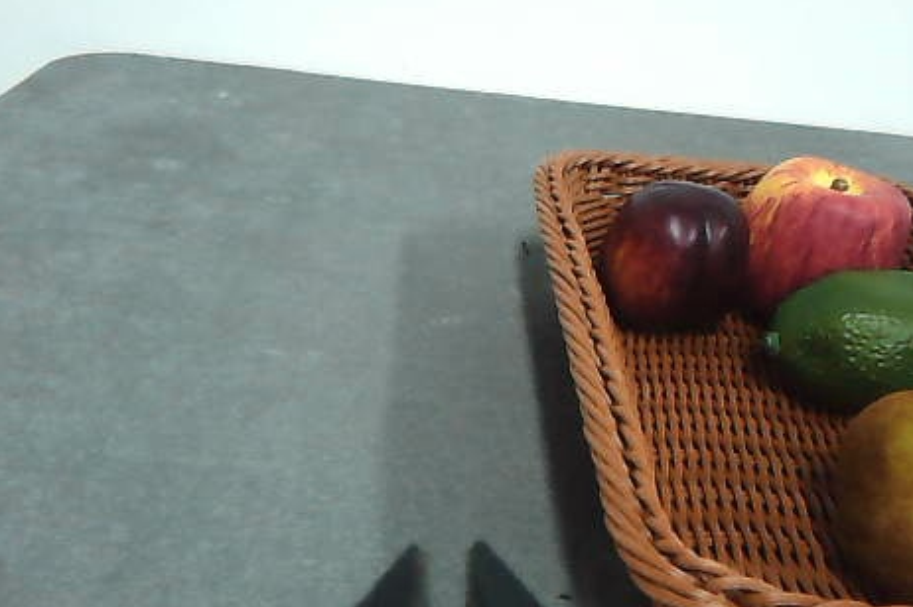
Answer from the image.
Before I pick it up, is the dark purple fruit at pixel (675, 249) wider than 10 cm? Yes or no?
no
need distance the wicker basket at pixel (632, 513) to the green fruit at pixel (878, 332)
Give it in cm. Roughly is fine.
16 cm
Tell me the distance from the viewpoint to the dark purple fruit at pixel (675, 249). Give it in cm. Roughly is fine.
37 cm
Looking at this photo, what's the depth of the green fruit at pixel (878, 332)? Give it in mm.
331 mm
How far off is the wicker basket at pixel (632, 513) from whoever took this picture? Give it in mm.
221 mm
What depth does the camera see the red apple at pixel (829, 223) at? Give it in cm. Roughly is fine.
37 cm
